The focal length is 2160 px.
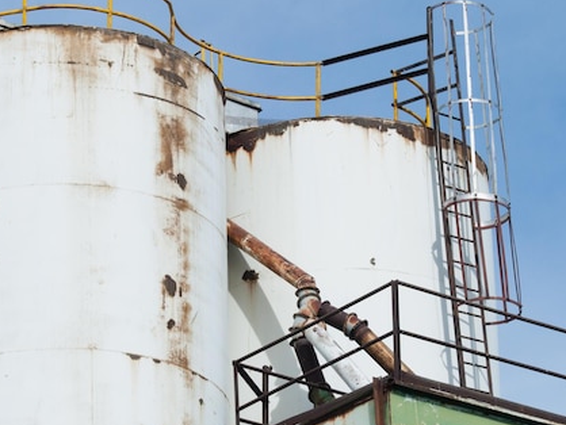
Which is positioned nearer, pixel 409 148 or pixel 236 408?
pixel 236 408

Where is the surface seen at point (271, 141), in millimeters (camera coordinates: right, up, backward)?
(-174, 1075, -32686)

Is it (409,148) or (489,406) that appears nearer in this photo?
(489,406)

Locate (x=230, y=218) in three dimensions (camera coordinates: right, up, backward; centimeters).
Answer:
(-78, -9, -3231)

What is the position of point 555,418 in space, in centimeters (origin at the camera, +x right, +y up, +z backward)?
(328, -248, -2587)

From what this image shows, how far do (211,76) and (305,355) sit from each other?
4.20 metres

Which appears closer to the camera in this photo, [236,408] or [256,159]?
[236,408]

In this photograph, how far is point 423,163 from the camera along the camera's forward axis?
32.8m

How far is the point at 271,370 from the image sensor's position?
1204 inches

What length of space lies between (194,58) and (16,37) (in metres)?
2.61

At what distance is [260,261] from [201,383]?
10.3ft

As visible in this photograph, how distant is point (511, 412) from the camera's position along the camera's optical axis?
83.3 ft

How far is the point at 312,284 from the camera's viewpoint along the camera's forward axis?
98.7 ft

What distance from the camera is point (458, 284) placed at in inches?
1249

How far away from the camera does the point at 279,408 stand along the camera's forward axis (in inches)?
1214

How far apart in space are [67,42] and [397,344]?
7.18 meters

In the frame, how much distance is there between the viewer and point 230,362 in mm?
30088

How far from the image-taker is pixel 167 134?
29.3m

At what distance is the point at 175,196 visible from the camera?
29.0 m

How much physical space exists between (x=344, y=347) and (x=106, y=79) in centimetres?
529

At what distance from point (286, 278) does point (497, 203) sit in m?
3.81
